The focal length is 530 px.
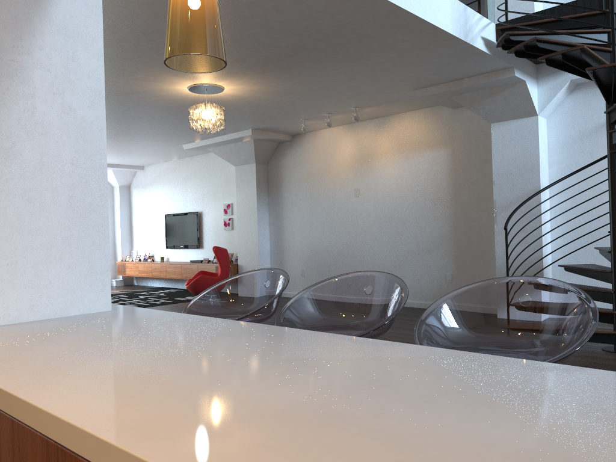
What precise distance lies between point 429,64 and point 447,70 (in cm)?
38

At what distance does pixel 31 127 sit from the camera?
2.20 metres

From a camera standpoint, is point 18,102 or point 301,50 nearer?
point 18,102

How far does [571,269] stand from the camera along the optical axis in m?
5.76

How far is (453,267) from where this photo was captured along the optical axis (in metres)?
7.70

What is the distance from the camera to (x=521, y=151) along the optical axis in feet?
22.0

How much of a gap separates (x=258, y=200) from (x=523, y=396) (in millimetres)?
9254

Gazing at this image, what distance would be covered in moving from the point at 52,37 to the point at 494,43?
4707mm

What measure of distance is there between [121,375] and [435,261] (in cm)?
702

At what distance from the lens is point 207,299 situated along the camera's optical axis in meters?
2.65

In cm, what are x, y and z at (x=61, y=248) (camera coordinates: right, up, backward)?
(-105, -7, -228)

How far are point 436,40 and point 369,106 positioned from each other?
8.70ft

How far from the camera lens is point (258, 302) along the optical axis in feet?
8.69

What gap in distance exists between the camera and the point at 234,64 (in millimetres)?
5618

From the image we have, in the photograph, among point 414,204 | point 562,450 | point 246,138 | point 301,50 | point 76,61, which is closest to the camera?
point 562,450

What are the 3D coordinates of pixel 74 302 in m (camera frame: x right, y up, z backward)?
(-1.01, -0.31, -2.32)

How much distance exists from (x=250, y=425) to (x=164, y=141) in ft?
31.6

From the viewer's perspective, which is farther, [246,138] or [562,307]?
[246,138]

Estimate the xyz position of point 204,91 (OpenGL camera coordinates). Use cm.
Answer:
(-128, 172, -659)

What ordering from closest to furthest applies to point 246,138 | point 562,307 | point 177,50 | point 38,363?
1. point 177,50
2. point 38,363
3. point 562,307
4. point 246,138

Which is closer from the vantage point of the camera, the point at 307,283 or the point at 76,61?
the point at 76,61

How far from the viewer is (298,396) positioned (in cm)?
106

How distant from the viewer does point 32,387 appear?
119 cm
